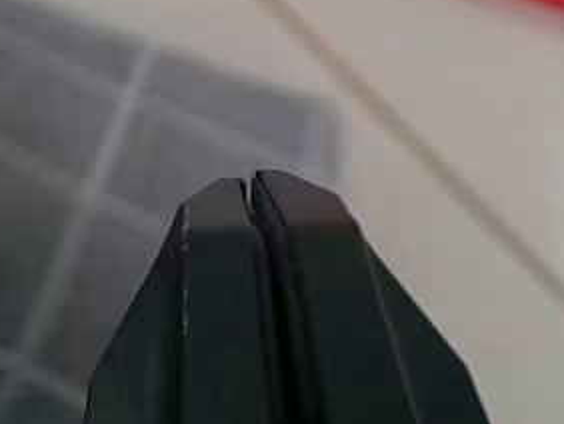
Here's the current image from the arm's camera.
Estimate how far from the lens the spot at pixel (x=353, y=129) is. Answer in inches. Roughly 8 inches.
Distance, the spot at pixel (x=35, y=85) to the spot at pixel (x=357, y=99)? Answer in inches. Roughly 4 inches.
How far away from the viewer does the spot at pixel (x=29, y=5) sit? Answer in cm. Roughly 16 centimeters.
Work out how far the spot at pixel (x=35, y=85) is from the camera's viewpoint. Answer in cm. Roughly 15 centimeters.
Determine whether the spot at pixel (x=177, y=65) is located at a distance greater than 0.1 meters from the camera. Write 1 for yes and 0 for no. 1
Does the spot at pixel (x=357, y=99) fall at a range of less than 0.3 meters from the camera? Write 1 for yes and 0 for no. 1
